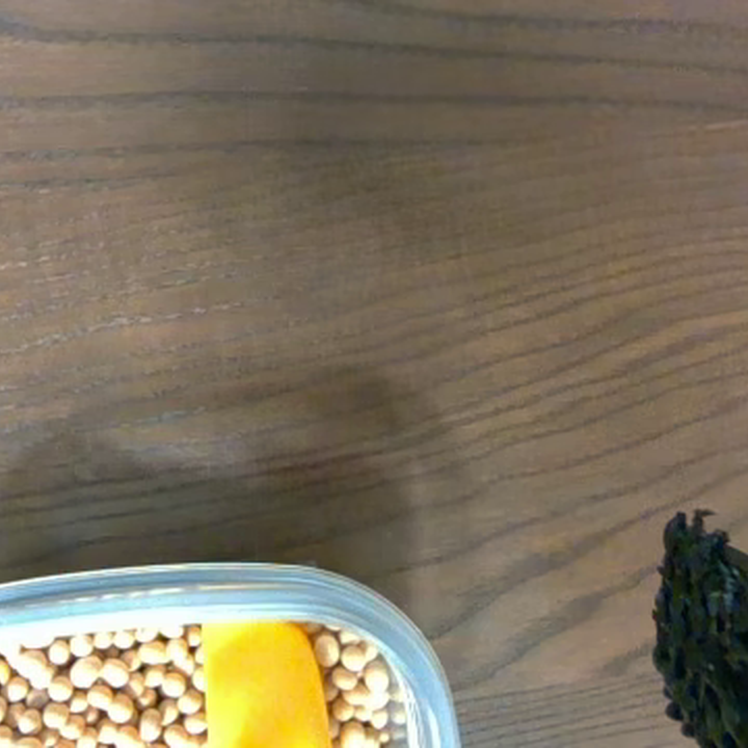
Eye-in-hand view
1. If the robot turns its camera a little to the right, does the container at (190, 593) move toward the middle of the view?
No.
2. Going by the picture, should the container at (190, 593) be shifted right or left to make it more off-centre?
Left.
